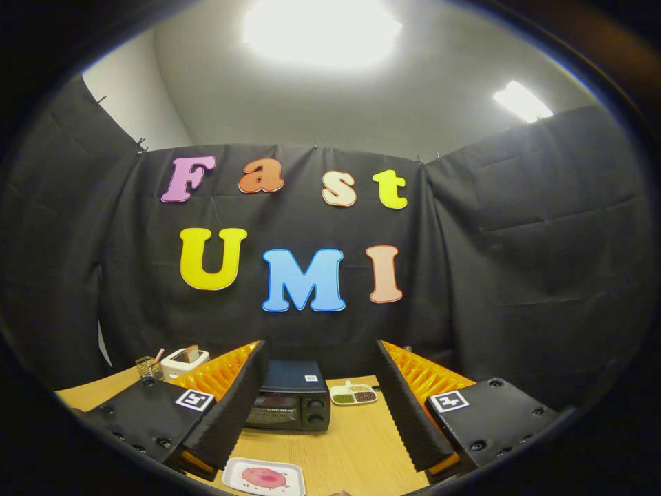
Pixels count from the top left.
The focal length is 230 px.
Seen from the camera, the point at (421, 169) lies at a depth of 136.3 cm.
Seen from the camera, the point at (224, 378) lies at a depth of 8.7 cm.
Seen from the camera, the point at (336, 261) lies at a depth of 103.0 cm.
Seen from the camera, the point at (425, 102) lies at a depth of 154.6 cm.
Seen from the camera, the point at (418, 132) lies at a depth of 188.5 cm.
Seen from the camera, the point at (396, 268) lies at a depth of 107.7 cm.
